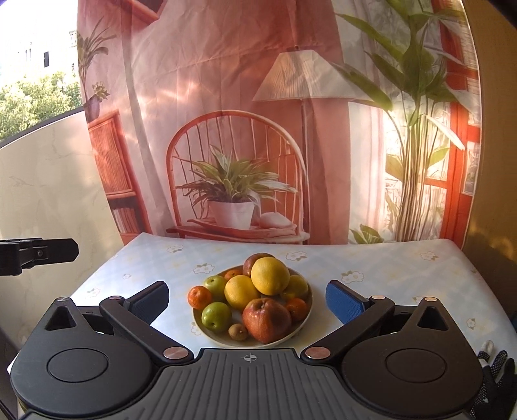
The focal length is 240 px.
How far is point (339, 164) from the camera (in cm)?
54.8
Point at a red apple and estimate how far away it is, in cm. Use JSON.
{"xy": [266, 319], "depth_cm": 29.8}
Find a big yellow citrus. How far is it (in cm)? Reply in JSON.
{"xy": [269, 275], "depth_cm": 33.8}
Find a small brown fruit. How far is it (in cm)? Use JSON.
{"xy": [238, 331], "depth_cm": 31.8}
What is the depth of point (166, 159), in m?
0.67
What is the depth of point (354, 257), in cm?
47.4
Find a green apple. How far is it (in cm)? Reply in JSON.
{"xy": [216, 317], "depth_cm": 33.1}
